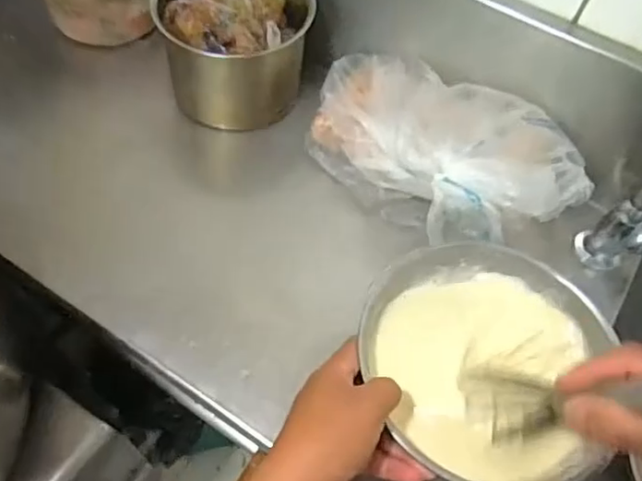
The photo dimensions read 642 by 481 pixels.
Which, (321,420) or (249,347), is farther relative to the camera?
(249,347)

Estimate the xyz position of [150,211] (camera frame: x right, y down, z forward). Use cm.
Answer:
(-18.9, -3.2, 64.8)

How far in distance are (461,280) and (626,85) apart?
0.236 m

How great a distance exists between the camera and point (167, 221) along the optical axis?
651 mm

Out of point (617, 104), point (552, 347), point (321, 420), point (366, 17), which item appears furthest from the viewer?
point (366, 17)

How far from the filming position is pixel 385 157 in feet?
1.827

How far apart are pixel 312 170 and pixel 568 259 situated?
28.2 cm

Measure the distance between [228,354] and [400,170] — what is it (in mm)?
235

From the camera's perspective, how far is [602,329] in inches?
18.18

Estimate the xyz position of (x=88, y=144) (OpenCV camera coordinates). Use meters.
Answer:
(-0.263, -0.109, 0.658)

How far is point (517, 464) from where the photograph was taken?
1.389ft

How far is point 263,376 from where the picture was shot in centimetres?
49.7

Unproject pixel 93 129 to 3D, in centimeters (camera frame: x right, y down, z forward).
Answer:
(-25.9, -12.6, 66.4)

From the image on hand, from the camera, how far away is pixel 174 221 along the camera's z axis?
0.655 meters

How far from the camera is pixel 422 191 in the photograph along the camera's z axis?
22.07 inches

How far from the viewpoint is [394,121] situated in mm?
539

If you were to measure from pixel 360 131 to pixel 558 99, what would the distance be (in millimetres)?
189

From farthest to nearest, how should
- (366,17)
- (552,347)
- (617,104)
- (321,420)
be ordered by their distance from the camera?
(366,17)
(617,104)
(552,347)
(321,420)

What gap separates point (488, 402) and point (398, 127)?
24.2cm

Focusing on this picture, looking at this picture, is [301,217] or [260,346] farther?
[301,217]

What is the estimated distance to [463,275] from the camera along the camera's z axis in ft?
1.647

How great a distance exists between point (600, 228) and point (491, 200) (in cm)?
12.4
